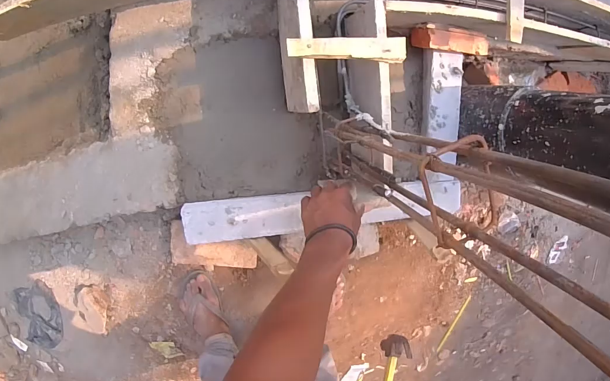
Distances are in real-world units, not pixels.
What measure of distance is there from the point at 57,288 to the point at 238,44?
0.831 metres

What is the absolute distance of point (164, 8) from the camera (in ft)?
1.979

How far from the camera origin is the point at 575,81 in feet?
3.032

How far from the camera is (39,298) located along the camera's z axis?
2.700ft

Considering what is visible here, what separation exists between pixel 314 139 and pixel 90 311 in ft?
2.439

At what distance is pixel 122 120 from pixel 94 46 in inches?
8.86

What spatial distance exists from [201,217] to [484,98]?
2.007 ft

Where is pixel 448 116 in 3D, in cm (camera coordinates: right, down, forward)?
(29.6, -16.0, 70.5)

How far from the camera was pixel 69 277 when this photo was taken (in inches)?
32.88

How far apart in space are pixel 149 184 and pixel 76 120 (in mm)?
293

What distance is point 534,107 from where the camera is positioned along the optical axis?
1.697 ft

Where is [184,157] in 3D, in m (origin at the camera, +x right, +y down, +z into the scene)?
(-0.242, -0.067, 0.696)

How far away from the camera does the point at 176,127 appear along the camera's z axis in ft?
2.215

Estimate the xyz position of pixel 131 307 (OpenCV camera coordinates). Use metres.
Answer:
(-0.500, 0.317, 0.898)

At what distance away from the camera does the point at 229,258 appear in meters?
0.842

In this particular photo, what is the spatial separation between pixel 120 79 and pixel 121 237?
1.331 ft

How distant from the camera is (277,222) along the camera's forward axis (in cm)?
70.7

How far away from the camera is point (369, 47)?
0.505 meters
